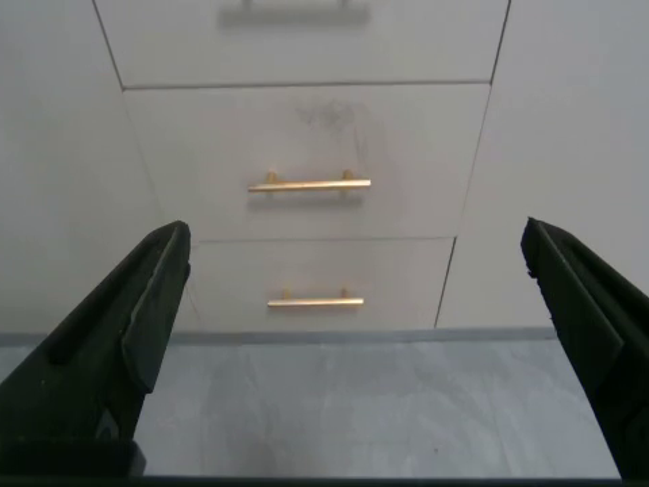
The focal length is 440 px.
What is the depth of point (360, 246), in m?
0.652
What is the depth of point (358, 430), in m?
0.739
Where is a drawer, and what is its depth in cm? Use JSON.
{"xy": [203, 42], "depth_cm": 44.7}
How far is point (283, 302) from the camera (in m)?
0.716
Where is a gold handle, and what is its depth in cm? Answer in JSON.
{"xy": [272, 187], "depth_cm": 55.3}
